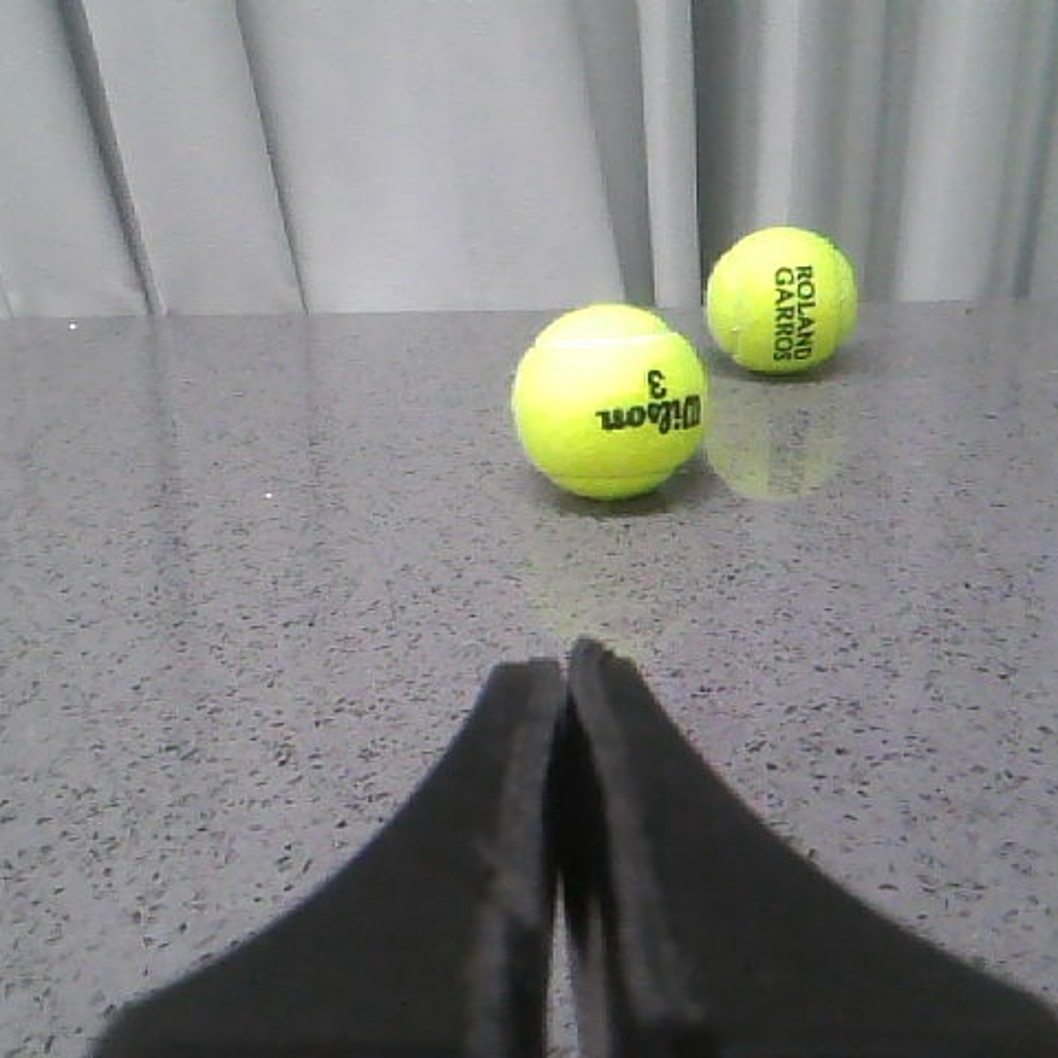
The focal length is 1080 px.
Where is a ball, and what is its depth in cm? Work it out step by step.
Location: (611, 384)
Edge pixels: (609, 305), (609, 499)
Apparent span = 499 − 305 = 194 px
True span ≈ 6.6 cm
Distance = focal length × true span / apparent span = 1080 × 6.6 / 194 = 36.7 cm
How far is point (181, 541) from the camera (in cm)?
37.3
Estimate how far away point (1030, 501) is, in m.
0.370
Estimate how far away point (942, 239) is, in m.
0.616
